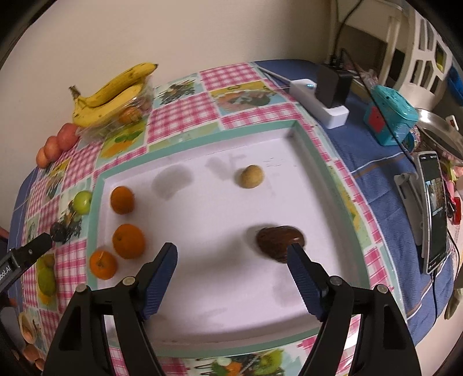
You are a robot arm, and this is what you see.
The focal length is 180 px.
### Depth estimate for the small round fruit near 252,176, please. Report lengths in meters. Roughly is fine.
About 0.18 m

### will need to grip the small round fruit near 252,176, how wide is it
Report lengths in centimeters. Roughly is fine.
About 3 cm

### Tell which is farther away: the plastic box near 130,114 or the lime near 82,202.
The plastic box

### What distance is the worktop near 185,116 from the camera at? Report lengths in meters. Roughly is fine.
About 0.27 m

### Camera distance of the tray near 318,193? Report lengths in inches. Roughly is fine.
About 7 in

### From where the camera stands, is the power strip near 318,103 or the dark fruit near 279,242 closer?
The dark fruit

